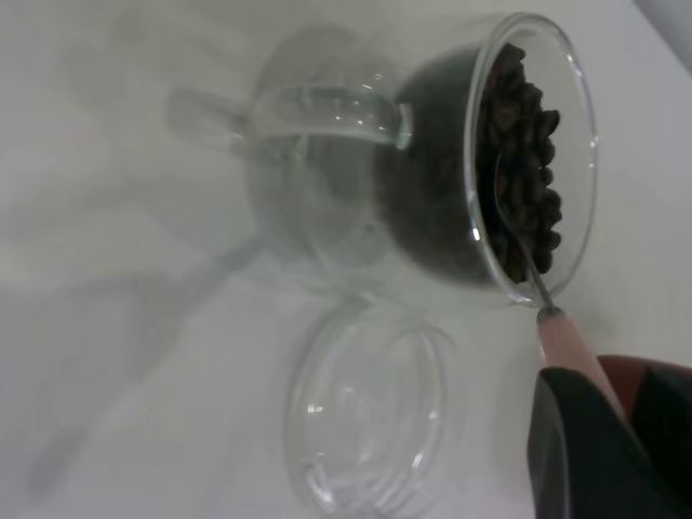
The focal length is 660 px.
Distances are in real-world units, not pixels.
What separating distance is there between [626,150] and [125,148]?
39.7 cm

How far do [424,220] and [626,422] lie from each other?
0.097 meters

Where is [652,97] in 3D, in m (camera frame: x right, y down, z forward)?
(0.234, -0.133, 0.524)

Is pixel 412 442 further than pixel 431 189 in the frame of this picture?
Yes

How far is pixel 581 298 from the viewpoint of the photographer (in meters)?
0.425

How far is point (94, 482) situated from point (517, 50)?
0.586ft

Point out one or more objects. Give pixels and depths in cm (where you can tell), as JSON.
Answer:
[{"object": "beans", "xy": [523, 162], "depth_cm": 20.8}, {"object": "spoon", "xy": [571, 349]}]

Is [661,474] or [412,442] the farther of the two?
[412,442]

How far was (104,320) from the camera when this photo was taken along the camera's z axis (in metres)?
0.187

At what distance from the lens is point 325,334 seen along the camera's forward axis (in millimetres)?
252

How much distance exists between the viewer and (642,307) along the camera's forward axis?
20.27 inches

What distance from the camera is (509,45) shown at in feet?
0.667

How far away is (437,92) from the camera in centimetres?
19.1

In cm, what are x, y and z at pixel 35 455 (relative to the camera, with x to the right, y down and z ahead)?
(-8.3, 4.9, 17.4)

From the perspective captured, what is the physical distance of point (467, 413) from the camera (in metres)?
0.328

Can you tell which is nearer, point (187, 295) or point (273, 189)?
point (187, 295)

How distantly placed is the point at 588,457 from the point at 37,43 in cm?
16.2

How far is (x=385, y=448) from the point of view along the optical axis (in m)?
0.280
